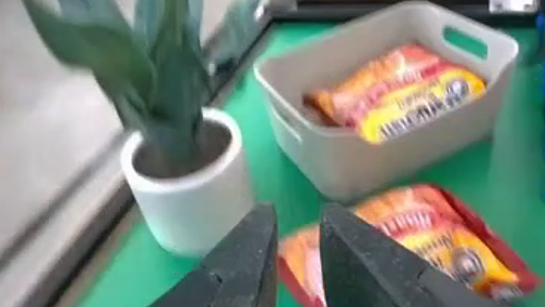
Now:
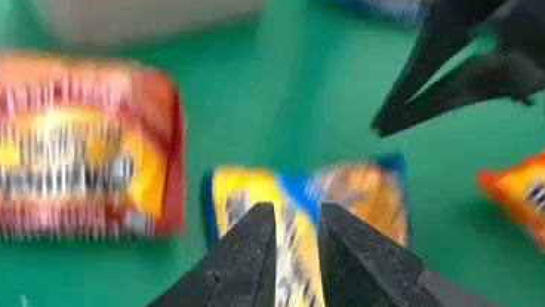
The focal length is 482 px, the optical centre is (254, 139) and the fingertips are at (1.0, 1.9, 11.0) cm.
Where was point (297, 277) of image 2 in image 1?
out of view
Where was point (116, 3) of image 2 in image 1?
[371, 156]
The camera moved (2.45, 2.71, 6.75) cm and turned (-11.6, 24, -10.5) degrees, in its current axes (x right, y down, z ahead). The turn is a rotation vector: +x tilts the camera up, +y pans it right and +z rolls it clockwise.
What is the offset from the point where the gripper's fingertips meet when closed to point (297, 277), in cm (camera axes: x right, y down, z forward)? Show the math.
Same point in image 1: out of view, so can't triangulate
Depth by eye ≈ 22.4 cm
Right of the camera = (x − centre x) × depth ÷ focal length = (297 − 254) × 22.4 ÷ 482 = 2.0 cm
Down from the camera = (y − centre y) × depth ÷ focal length = (277 − 139) × 22.4 ÷ 482 = 6.4 cm
Offset = (right, down, depth) − fingertips = (2.0, 6.4, 22.4) − (1.0, 1.9, 11.0) = (1.0, 4.5, 11.4) cm
Between the fingers? no
